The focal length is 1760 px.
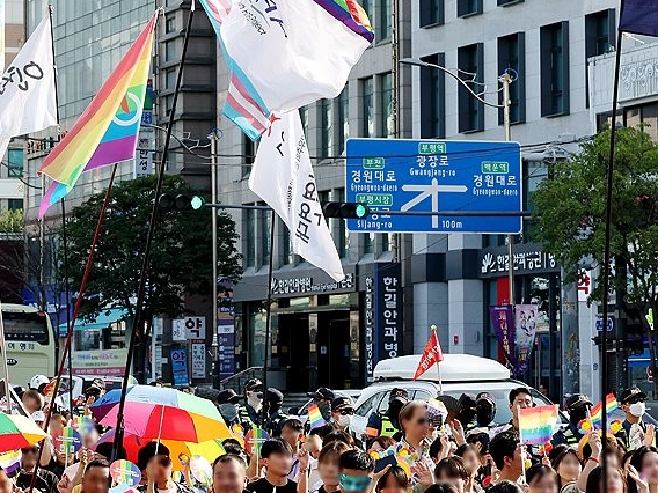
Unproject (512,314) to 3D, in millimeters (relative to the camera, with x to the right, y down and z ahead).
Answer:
(4170, 1540, 39990)

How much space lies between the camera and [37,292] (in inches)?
2908

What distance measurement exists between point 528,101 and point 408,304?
8275 mm

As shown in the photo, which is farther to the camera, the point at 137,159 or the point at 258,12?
the point at 137,159

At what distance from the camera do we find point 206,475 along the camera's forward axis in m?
13.8

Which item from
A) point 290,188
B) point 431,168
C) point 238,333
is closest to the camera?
point 290,188

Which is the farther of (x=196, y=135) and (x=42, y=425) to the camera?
(x=196, y=135)

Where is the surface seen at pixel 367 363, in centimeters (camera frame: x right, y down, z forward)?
(126, 383, 5718)

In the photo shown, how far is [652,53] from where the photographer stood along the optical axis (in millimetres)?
45738

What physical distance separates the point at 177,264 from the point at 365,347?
8189mm

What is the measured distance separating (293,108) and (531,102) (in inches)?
1515

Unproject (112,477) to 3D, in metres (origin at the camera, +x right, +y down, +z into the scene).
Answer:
(-1.20, 1.28, 9.72)

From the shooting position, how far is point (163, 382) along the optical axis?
55737mm

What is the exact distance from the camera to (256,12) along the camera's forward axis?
13.0 metres

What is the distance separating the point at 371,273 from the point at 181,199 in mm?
26434

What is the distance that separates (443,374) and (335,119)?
113 feet

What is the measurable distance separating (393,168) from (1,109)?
16110mm

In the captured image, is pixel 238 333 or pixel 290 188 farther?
pixel 238 333

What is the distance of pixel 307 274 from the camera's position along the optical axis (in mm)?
60927

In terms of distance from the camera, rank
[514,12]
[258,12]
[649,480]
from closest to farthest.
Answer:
[649,480]
[258,12]
[514,12]

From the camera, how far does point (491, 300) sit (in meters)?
52.9

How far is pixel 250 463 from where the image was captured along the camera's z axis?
16.1 meters

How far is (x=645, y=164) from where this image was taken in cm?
3862
